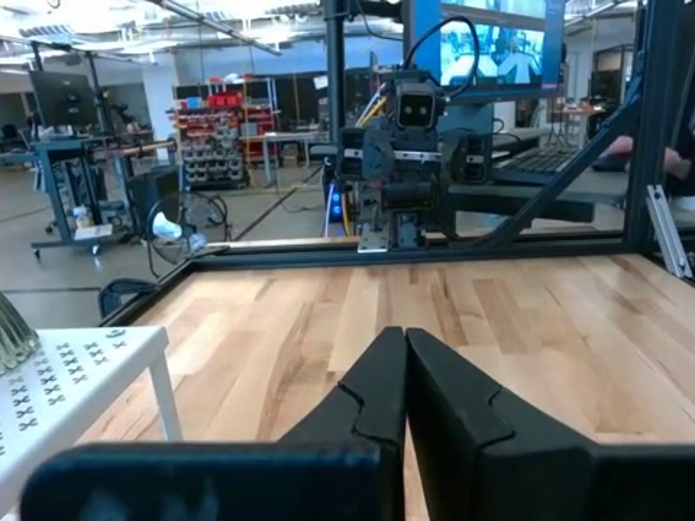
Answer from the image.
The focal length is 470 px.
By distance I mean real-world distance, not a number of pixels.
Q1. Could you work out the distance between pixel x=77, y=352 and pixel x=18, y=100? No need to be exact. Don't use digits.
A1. four thousand five hundred eighty-four millimetres

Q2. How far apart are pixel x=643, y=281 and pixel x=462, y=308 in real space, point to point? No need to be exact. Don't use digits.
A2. one hundred ninety-three millimetres

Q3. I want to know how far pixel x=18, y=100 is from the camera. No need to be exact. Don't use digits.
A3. three thousand eight hundred thirty-two millimetres

